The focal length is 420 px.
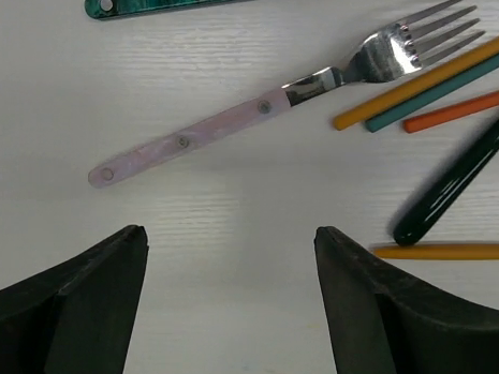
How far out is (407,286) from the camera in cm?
8.9

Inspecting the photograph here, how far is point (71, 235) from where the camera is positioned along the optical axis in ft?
0.787

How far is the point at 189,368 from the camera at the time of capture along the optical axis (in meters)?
0.258

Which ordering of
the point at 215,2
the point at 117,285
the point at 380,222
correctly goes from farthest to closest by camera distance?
the point at 380,222 → the point at 215,2 → the point at 117,285

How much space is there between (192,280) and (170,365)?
0.061 meters

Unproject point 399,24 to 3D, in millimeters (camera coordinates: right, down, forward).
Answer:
(72, -78, 201)

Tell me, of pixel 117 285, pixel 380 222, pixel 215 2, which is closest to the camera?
pixel 117 285

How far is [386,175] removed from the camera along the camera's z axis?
22.0 cm

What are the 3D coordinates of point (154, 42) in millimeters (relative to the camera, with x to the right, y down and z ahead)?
(-48, -73, 210)

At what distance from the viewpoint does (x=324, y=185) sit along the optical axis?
22.3 cm

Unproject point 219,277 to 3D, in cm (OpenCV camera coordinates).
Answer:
(-1.7, 5.2, 24.1)

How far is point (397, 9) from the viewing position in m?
0.200

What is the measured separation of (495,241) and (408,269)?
0.048 metres

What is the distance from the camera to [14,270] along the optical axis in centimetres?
24.8

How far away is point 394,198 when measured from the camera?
22.3 centimetres

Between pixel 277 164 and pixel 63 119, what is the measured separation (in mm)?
117

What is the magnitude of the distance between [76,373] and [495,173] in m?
0.213

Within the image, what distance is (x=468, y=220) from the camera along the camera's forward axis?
8.80 inches

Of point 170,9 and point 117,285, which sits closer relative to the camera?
point 117,285

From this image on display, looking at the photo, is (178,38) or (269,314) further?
(269,314)

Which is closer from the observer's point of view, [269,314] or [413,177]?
[413,177]

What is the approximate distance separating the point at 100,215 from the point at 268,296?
106 millimetres

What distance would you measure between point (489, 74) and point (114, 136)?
0.632ft
